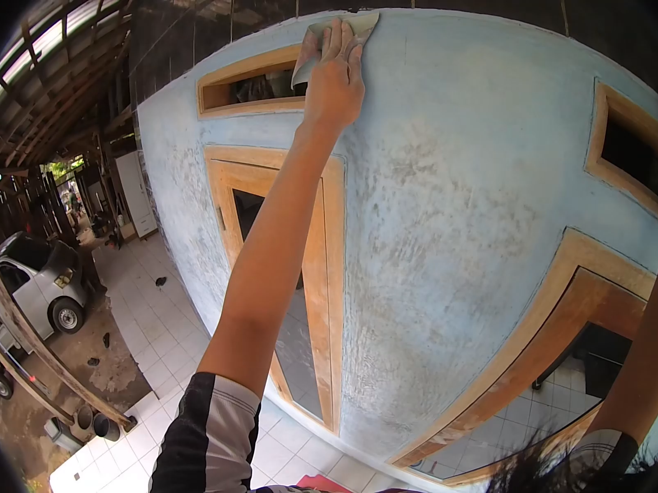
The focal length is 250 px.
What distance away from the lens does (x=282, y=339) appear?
94.1 centimetres

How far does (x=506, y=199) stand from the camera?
0.831 ft

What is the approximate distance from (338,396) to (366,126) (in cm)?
93.2

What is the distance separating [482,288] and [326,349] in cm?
52.1

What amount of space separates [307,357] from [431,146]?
0.811 m

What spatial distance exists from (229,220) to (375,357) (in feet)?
1.817

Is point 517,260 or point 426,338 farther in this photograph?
point 426,338

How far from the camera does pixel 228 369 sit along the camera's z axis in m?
0.220

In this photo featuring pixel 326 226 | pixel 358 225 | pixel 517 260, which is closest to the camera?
pixel 517 260

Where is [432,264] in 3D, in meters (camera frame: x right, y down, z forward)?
(0.160, 0.027, 0.367)

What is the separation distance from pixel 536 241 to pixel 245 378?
38.2 centimetres

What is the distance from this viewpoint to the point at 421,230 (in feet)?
1.160

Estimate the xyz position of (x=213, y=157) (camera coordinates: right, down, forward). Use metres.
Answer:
(-0.318, -0.244, 0.612)

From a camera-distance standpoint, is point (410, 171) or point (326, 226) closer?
point (410, 171)

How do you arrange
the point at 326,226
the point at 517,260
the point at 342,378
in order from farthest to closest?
1. the point at 342,378
2. the point at 326,226
3. the point at 517,260

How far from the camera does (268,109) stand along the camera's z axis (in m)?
0.422

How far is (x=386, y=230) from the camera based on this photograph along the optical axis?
15.43 inches

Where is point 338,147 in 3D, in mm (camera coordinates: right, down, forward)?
(14, -156, 376)

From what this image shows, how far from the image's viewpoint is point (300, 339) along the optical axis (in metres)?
0.832

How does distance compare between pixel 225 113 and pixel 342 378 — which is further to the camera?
pixel 342 378

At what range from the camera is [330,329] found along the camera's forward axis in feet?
2.144

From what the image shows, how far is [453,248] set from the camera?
13.09 inches

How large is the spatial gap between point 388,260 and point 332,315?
257mm
